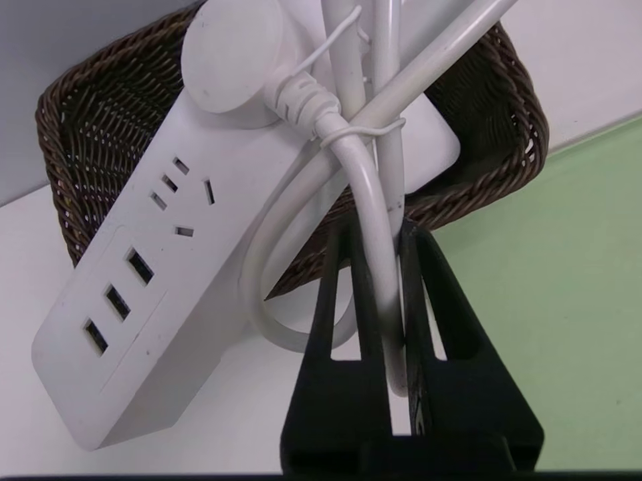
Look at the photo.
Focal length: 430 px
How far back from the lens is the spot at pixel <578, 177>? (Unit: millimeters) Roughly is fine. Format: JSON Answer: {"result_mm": 315}
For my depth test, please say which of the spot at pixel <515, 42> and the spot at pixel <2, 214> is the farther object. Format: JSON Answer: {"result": "spot at pixel <2, 214>"}
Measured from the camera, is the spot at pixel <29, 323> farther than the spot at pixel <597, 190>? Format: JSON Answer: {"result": true}
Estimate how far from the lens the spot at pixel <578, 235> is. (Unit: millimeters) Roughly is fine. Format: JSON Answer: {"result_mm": 307}
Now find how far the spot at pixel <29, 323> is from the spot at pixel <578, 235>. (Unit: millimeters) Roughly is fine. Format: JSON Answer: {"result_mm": 485}
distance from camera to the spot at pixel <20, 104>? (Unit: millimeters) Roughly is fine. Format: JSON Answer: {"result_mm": 337}
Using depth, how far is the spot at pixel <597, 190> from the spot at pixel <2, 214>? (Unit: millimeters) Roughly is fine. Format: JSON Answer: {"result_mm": 546}
